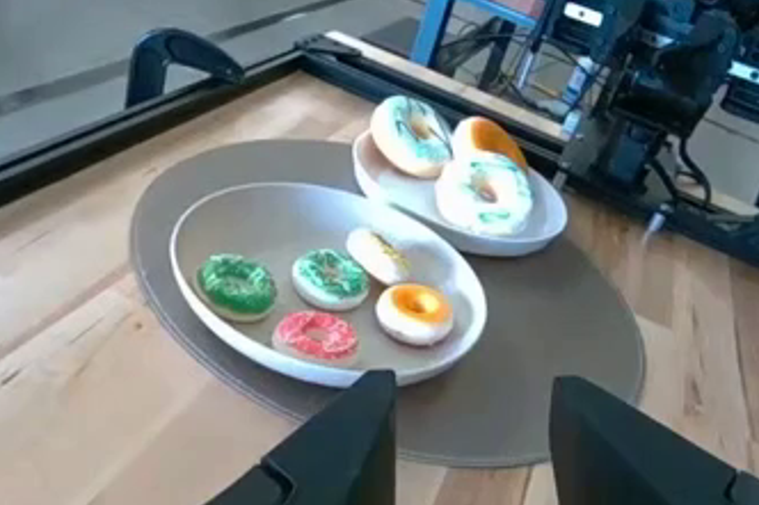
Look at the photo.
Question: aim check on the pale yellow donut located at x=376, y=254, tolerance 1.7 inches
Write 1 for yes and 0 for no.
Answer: 0

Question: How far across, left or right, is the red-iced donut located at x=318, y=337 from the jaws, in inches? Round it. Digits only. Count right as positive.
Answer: -3

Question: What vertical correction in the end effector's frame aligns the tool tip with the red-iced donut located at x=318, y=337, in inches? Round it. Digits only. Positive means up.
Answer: -5

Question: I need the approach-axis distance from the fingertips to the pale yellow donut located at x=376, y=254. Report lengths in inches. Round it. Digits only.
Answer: 15

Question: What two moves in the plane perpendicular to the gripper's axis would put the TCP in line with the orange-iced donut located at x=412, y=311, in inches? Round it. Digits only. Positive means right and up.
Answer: -1, -5

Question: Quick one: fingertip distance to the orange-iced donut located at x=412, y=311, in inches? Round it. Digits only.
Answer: 14

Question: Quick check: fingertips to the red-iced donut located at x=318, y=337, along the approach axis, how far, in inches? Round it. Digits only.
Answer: 11

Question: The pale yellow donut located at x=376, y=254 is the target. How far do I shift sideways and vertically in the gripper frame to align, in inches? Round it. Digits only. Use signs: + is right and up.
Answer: -2, -4

